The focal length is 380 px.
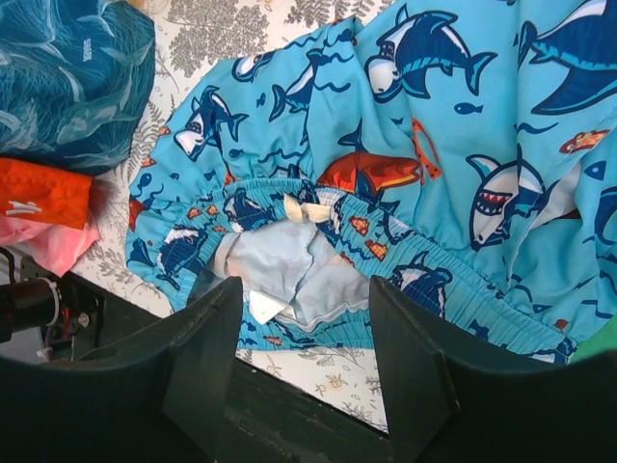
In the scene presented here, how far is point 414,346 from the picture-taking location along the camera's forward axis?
85 mm

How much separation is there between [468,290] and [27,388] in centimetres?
20.0

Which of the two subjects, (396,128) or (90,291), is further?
(90,291)

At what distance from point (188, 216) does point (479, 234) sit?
0.750 ft

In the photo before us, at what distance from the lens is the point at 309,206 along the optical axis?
25.8 cm

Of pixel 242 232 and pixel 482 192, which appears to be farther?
pixel 242 232

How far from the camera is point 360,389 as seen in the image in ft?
0.967

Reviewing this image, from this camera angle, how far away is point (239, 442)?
0.363 meters

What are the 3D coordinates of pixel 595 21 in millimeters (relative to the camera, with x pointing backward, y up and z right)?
(-152, 87, 116)

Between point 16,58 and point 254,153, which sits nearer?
point 254,153

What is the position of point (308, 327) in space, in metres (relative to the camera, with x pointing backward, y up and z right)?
(-0.259, -0.063, 0.000)

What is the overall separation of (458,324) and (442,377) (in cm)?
15.3

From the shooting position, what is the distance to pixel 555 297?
171 millimetres

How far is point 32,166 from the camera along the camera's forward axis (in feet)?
1.205

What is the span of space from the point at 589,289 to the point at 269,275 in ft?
0.648

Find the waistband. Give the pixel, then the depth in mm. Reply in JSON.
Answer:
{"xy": [304, 290], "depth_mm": 260}

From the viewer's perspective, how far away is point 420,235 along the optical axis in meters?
0.217

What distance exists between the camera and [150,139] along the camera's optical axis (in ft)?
1.306
